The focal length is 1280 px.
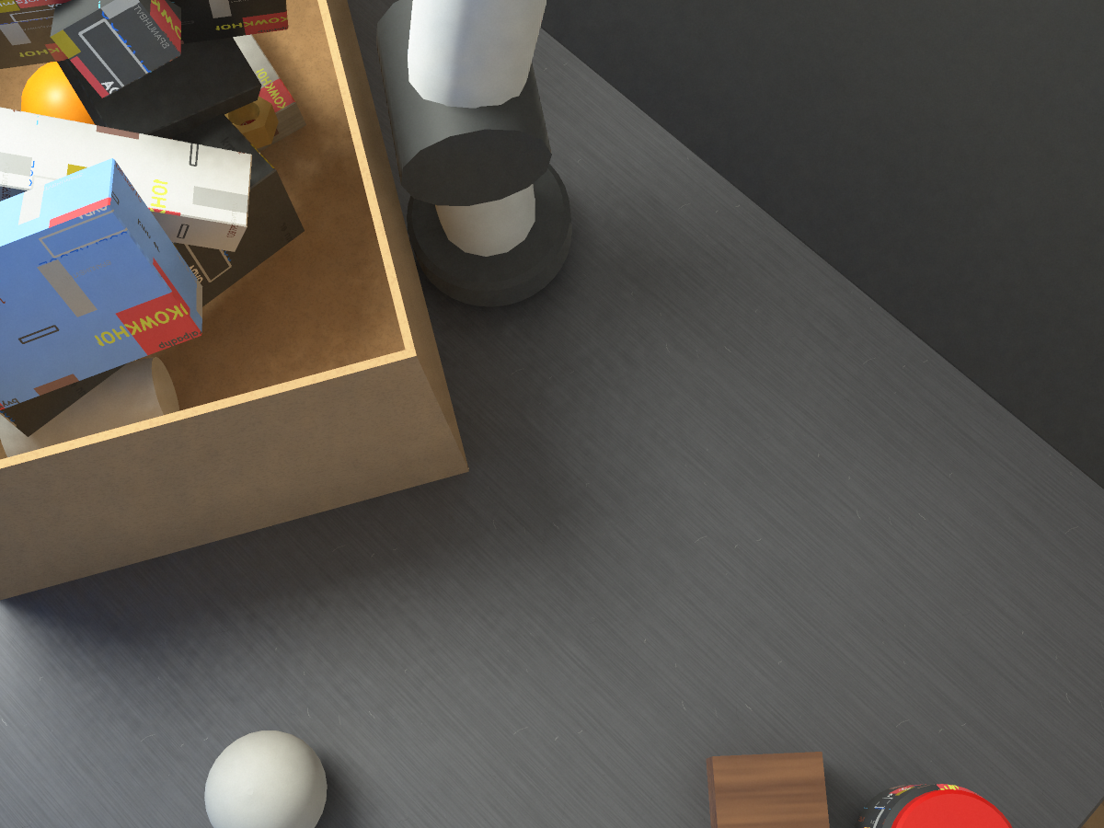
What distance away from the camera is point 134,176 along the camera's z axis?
2.163ft

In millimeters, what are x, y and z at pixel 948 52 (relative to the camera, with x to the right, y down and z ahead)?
(318, -290, 1026)

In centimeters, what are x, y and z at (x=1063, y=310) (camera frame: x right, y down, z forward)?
(47.4, -9.6, 118.3)

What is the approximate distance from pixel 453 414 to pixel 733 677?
23.1 cm

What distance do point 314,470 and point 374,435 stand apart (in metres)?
0.05

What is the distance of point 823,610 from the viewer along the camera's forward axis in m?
0.76

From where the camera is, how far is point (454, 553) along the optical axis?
78.1 centimetres

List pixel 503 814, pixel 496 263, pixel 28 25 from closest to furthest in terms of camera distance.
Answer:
pixel 28 25 < pixel 503 814 < pixel 496 263

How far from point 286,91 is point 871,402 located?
0.43 metres

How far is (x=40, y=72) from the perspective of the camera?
81.3 cm

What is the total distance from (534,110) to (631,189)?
0.20 m

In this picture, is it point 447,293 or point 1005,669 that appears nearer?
point 1005,669

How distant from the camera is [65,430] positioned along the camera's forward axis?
2.465 ft

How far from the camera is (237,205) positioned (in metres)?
0.68

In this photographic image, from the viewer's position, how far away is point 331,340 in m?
0.82

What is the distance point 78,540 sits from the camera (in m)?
0.71

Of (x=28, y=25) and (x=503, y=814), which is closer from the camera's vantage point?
(x=28, y=25)
